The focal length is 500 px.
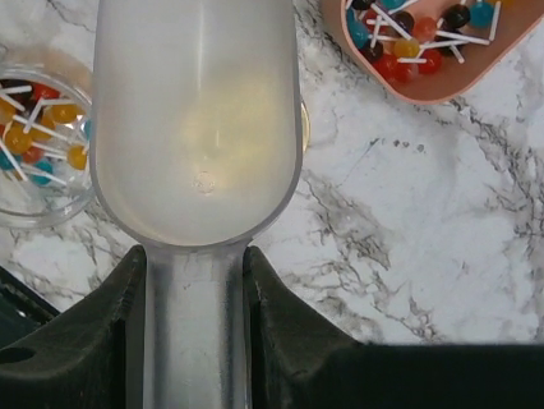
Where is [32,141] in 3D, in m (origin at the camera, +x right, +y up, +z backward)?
(-0.133, 0.035, -0.266)

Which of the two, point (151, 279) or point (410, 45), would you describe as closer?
point (151, 279)

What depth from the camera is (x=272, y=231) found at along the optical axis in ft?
1.18

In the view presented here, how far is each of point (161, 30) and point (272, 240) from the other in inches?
9.76

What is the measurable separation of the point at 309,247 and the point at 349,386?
34.1cm

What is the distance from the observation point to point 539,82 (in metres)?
0.35

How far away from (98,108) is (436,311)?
0.38 meters

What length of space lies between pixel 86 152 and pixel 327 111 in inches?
6.00

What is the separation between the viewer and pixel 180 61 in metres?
0.13

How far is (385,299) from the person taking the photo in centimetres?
41.9

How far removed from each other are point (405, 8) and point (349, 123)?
7.7 cm

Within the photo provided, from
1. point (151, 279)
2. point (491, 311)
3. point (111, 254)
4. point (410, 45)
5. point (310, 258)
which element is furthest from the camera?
point (491, 311)

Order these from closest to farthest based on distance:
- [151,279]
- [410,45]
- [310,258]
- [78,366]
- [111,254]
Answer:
[78,366]
[151,279]
[410,45]
[111,254]
[310,258]

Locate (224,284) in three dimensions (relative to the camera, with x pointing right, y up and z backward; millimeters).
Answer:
(-12, -20, -127)

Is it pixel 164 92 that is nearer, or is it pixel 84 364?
pixel 84 364

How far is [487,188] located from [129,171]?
0.33 meters

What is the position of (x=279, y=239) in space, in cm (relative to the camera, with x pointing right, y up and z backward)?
(0.4, -2.5, -36.5)

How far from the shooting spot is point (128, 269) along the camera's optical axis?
0.390 feet

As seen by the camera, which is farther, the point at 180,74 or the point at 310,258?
the point at 310,258

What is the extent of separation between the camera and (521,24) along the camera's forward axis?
28.5 cm

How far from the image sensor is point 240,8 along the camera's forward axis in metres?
0.13

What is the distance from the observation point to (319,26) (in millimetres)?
297

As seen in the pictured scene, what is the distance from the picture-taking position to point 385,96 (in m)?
0.33
